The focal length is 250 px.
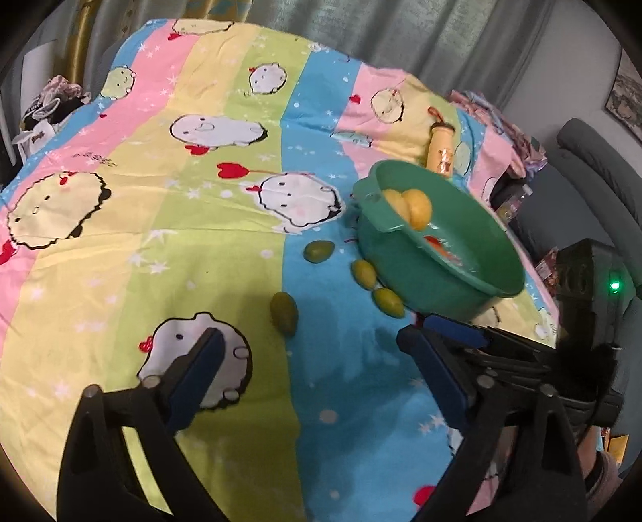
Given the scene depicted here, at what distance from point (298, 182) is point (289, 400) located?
9.69 inches

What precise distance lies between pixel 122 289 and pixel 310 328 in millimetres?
144

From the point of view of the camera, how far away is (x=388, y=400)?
0.15 meters

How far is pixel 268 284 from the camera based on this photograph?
0.609ft

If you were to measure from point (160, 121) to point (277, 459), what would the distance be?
0.47 m

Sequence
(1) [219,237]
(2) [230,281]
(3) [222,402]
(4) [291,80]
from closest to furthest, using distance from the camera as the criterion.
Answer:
(3) [222,402]
(2) [230,281]
(1) [219,237]
(4) [291,80]

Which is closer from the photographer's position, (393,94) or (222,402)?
(222,402)

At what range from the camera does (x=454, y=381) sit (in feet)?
0.22

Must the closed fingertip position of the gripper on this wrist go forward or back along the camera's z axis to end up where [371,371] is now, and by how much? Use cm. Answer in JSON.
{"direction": "forward", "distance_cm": 3.2}

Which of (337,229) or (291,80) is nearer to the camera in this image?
(337,229)

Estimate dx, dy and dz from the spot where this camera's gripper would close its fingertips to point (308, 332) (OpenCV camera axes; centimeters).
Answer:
(-1.0, 1.5, 4.0)

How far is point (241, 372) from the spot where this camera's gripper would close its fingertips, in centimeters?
5.9

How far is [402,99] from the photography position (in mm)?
472

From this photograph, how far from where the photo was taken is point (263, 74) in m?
0.38

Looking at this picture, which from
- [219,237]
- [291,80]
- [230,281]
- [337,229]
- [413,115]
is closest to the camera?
[230,281]

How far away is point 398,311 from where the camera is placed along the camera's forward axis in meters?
0.20

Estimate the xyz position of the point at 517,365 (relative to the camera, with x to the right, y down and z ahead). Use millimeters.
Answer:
(107, 57, 95)

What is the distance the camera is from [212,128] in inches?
12.96

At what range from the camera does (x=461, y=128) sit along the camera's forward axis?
556mm

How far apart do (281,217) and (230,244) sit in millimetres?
65

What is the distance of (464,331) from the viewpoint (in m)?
0.17

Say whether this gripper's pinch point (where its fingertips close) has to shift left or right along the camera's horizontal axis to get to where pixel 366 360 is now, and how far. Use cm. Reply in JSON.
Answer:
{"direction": "right", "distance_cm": 3.2}

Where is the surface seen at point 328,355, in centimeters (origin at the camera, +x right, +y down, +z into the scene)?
(0.4, 6.5, 16.2)

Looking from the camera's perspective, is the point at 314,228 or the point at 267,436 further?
the point at 314,228

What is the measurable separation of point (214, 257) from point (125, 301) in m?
0.08

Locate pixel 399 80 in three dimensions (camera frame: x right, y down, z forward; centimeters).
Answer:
(17.8, -41.7, 43.3)

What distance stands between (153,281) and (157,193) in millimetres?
109
